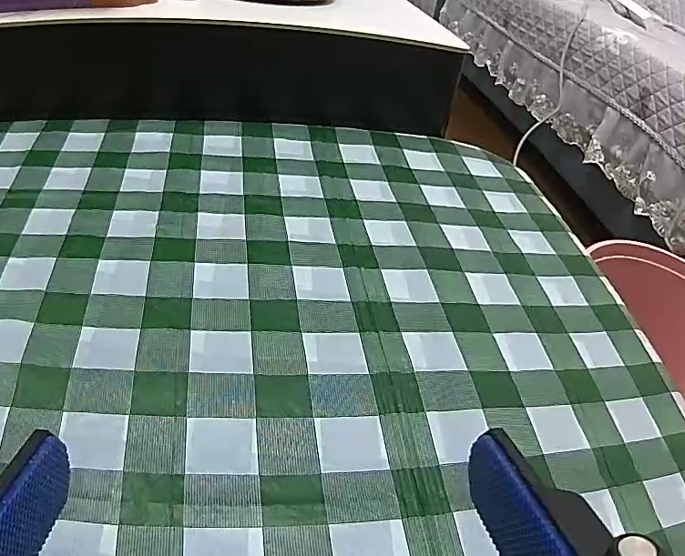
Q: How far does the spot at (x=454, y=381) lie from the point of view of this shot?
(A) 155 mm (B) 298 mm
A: B
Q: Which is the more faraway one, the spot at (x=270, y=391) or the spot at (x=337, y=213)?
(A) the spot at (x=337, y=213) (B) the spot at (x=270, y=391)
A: A
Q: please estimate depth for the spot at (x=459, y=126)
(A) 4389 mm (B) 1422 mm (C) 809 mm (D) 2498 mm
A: B
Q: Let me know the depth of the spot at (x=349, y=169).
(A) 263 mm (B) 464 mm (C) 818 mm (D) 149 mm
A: B
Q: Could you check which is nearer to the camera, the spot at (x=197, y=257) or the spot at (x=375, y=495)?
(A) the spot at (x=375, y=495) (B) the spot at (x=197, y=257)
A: A
